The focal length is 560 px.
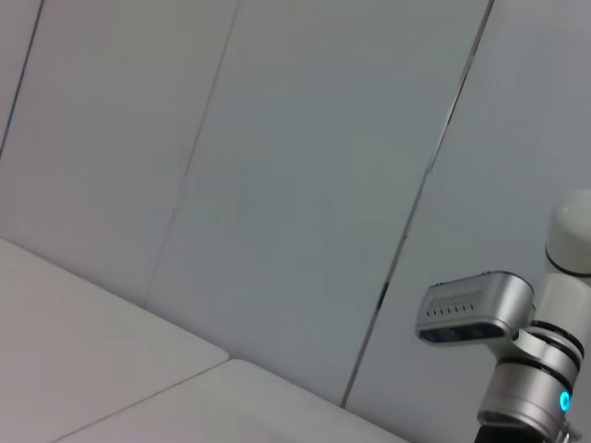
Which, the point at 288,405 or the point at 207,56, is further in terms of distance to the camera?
the point at 207,56

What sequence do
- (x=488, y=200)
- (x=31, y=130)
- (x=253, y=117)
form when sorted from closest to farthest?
1. (x=488, y=200)
2. (x=253, y=117)
3. (x=31, y=130)

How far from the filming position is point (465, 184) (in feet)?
2.621

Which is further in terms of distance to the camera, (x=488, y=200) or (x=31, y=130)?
(x=31, y=130)

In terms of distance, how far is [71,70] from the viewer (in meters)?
1.031

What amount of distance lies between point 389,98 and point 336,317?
0.341 metres

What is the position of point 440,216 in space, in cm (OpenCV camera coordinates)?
(21.8, -1.3, 81.1)

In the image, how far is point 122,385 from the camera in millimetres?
697

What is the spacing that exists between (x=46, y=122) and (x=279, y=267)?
0.527m

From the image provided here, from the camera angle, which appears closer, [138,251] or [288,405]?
[288,405]

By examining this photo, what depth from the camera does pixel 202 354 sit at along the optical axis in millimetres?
873

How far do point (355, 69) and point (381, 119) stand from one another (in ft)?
0.287

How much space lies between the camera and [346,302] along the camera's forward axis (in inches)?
33.81

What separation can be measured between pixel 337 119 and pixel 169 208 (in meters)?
0.328

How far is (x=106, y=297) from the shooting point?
0.975m

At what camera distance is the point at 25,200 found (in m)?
1.069

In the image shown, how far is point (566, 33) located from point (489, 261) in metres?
0.321

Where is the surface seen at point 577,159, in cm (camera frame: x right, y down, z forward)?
(38.0, -8.8, 75.0)

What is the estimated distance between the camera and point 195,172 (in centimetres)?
95.2

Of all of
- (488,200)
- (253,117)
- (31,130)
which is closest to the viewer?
(488,200)

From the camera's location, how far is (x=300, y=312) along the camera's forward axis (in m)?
0.885

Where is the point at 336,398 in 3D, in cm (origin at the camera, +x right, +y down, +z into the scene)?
(7.2, 26.4, 86.1)

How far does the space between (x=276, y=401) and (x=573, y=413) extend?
0.398m
